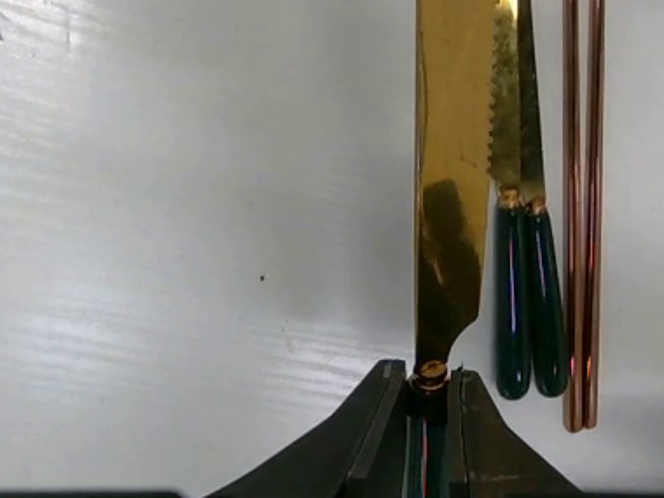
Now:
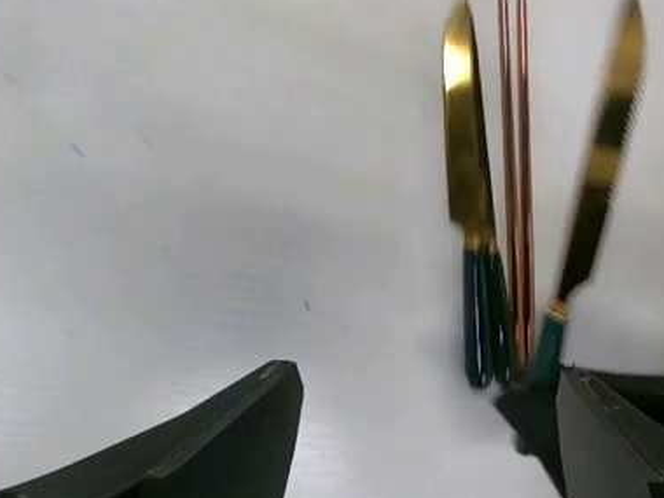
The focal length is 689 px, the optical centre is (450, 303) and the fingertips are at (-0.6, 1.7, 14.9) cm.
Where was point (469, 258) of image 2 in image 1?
[503, 219]
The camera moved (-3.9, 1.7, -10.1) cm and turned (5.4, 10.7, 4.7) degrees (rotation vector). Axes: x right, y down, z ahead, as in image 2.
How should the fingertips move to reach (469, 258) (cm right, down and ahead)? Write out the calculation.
Same point in image 1: (503, 219)
Lens distortion: small
Without the rotation = (503, 219) rotated by (-5.4, -10.7, -4.7) degrees = (370, 286)
Parallax in x = 370 - 469 = -99 px
Pixels from centre = 370 - 450 = -80 px
Depth = (focal length * move right - pixels from centre * move ahead) / parallax = (689 * (-3.9) - (-80) * (-10.1)) / (-99) = (-2687.1 - 808) / (-99) = -3495.1 / (-99) = 35.3 cm
Right of the camera = (x - centre x) * depth / focal length = (469 - 450) * 35.3 / 689 = 1.0 cm
Down from the camera = (y - centre y) * depth / focal length = (258 - 303) * 35.3 / 689 = -2.3 cm
From the fingertips = (right, down, depth) - fingertips = (1.0, -2.3, 35.3) - (-0.6, 1.7, 14.9) = (1.6, -4.0, 20.4) cm
Between the fingers? no
